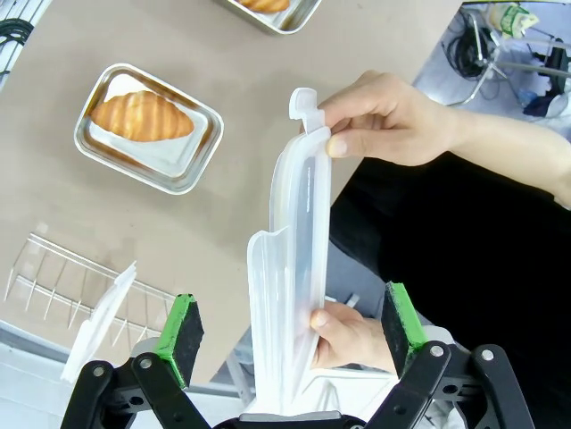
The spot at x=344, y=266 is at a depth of 1958 mm.
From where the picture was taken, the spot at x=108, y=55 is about 361 mm away.
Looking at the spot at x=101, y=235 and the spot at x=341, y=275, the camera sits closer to the spot at x=101, y=235.
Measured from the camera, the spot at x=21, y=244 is 398 mm away.
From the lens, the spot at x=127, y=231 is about 473 mm away.
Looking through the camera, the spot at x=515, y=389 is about 67 mm away.
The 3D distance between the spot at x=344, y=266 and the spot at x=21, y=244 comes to 1764 mm.
